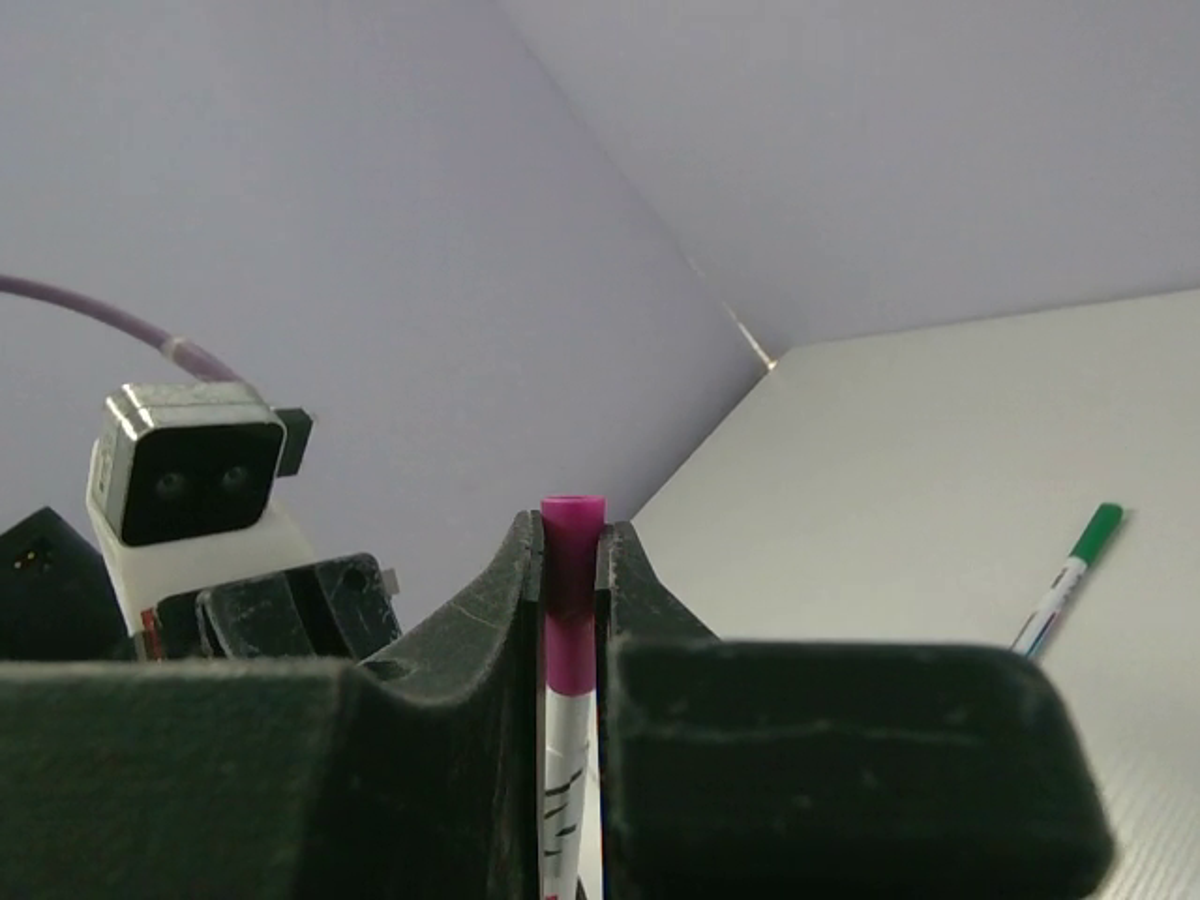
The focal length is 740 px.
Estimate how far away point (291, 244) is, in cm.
71.2
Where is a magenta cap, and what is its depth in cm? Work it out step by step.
Position in the image: (572, 520)
Edge pixels: (573, 495), (573, 694)
Span in the image = 694 - 495 = 199 px
Real span ~ 4.0 cm
Distance from the camera = focal length * real span / span in the image = 740 * 4.0 / 199 = 14.9 cm
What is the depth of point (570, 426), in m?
0.844
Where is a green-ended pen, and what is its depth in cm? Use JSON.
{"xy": [1107, 520], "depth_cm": 40.2}
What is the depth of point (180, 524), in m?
0.211
